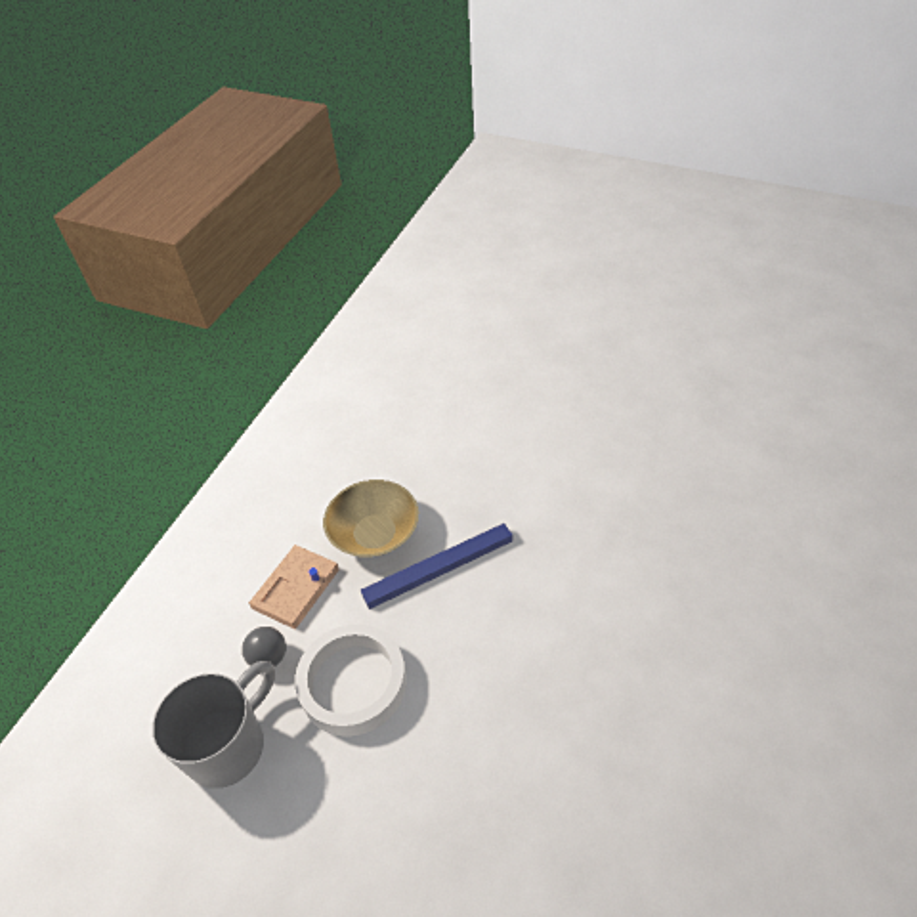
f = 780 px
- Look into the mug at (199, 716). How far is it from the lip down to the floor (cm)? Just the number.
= 6
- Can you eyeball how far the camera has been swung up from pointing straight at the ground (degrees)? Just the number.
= 41
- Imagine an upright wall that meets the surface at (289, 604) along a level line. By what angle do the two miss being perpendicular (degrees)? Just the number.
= 0
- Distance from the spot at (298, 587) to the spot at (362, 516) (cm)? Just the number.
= 10
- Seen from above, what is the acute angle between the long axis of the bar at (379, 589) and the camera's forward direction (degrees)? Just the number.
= 67
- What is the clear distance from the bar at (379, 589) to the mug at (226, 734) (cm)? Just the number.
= 11
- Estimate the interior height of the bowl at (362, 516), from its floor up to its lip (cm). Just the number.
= 3
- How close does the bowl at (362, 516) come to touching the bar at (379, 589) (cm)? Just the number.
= 2
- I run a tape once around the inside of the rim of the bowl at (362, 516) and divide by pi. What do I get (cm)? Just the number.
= 9
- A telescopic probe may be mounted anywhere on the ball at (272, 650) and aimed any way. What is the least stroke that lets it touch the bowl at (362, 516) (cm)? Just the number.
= 10
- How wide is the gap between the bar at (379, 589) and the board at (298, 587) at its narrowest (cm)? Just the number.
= 4
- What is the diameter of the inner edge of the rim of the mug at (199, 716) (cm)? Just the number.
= 7
